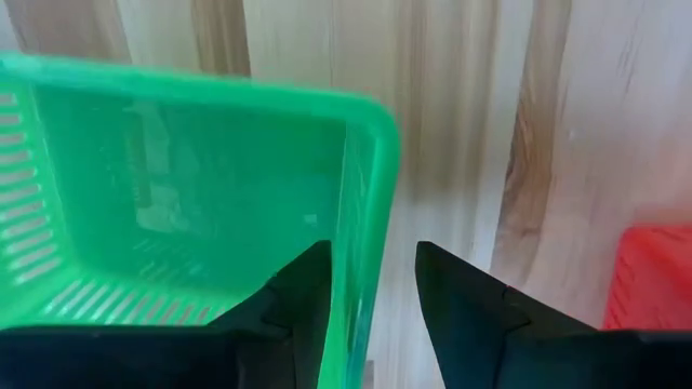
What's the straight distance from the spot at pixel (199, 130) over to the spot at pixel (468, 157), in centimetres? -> 9.6 centimetres.
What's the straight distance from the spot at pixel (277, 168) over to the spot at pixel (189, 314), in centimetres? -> 7.9 centimetres.
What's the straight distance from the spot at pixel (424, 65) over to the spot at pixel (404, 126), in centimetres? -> 2.0 centimetres.
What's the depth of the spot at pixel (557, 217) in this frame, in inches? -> 4.8 inches.
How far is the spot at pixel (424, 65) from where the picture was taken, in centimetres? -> 11.0 centimetres.
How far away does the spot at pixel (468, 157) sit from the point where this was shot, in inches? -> 4.7 inches.
